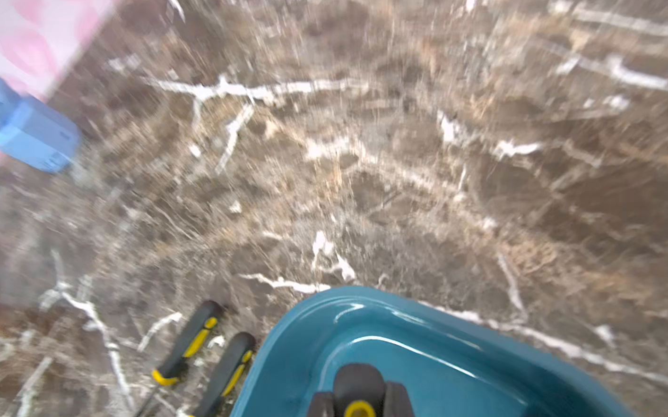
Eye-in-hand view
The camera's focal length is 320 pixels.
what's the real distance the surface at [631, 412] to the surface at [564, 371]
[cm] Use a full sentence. The vector from the surface at [631, 412] to the surface at [564, 371] has a length of 7.9 cm.
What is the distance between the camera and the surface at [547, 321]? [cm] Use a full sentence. The depth of the surface at [547, 321] is 17.6 cm.
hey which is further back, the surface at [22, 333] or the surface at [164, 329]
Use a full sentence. From the camera's viewpoint, the farther of the surface at [22, 333] and the surface at [164, 329] is the surface at [22, 333].
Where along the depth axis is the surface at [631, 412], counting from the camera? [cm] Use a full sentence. In camera coordinates, the surface at [631, 412] has a depth of 15.0 cm.
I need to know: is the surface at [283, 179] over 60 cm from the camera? no
